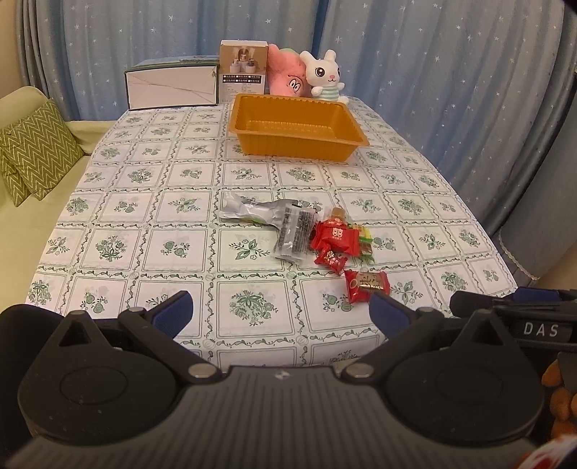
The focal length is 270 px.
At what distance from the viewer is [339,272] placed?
1.112ft

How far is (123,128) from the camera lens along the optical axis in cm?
56.6

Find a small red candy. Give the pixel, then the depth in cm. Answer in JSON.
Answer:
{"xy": [331, 261], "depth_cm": 33.8}

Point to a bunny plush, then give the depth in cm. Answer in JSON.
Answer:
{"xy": [324, 78], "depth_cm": 67.6}

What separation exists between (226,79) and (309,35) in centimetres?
36.2

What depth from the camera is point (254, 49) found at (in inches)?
24.24

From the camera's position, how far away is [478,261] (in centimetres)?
38.4

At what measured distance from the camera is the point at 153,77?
1.962ft

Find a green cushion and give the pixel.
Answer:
[36, 148]

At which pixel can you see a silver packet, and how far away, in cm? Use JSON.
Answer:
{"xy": [249, 213], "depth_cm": 38.1}

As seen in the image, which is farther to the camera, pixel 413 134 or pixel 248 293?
pixel 413 134

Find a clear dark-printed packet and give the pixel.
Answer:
(295, 236)

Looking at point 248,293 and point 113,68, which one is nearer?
point 248,293

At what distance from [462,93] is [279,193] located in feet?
3.325

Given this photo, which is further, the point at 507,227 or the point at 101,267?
the point at 507,227

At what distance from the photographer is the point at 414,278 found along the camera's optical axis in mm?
349

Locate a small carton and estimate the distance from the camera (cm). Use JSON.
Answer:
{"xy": [243, 72], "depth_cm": 66.0}

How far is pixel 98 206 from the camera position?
375 mm

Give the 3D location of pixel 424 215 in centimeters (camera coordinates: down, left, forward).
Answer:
(-2.4, -26.9, 45.4)

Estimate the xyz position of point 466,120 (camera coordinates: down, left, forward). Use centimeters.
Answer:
(-48.7, -83.3, 93.3)

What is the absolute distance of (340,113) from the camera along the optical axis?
60.7 centimetres

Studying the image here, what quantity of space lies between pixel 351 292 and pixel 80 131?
1362 millimetres

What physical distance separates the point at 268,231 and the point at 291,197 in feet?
0.291
